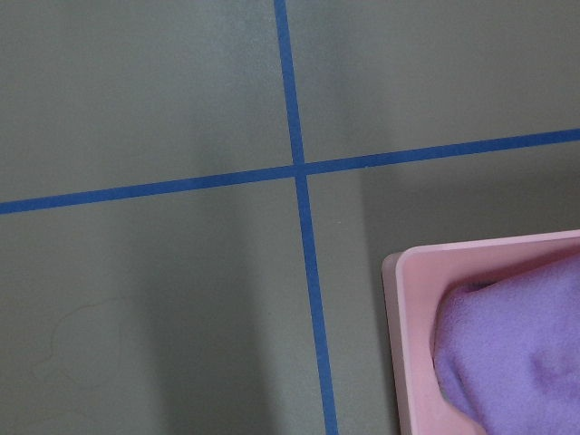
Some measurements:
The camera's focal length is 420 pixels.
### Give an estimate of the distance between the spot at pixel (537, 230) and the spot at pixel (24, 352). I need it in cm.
44.8 cm

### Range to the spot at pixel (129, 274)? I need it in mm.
360 mm

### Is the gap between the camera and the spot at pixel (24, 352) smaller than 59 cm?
Yes

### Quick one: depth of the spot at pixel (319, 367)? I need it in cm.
35.0 cm

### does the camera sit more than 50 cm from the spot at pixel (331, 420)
No

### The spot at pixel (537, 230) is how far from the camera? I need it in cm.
34.9 cm

